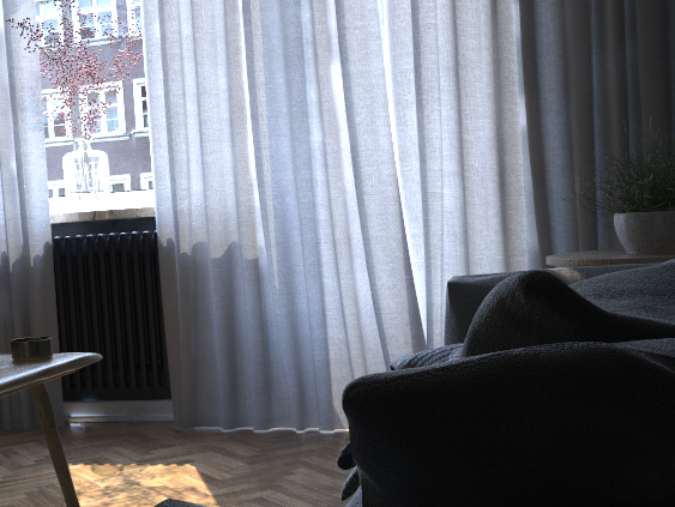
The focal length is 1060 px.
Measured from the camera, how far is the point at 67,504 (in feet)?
5.92

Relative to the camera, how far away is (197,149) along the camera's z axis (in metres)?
3.86

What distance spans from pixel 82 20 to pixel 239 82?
3.19ft

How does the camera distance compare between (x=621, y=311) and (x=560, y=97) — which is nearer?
(x=621, y=311)

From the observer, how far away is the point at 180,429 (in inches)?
153

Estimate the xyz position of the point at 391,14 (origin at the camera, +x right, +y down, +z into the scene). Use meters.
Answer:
(0.18, -0.81, 3.69)

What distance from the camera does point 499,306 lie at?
0.86 meters

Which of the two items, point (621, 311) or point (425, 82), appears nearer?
point (621, 311)

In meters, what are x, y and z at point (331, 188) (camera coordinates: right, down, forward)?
(-0.02, -0.22, 3.68)

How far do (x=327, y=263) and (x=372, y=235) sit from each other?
0.19 meters

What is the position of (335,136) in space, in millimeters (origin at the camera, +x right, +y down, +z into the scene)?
(-11, -402, 3681)

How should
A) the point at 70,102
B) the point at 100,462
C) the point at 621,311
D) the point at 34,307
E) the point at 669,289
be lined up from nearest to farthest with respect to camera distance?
the point at 621,311 < the point at 669,289 < the point at 100,462 < the point at 34,307 < the point at 70,102

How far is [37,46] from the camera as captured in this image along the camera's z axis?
3.85 m

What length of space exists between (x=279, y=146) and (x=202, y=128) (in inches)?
11.4

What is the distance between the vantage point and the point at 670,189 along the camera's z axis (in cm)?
274

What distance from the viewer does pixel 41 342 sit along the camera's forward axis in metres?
1.78

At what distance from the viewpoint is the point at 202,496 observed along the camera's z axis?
2919mm

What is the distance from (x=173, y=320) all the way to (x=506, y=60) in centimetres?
149

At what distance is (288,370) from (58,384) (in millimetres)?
951

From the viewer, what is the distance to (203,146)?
3.81 meters

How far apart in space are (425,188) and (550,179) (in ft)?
1.34

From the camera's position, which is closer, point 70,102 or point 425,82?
point 425,82

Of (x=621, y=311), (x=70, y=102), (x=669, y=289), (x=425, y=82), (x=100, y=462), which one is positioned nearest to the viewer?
(x=621, y=311)
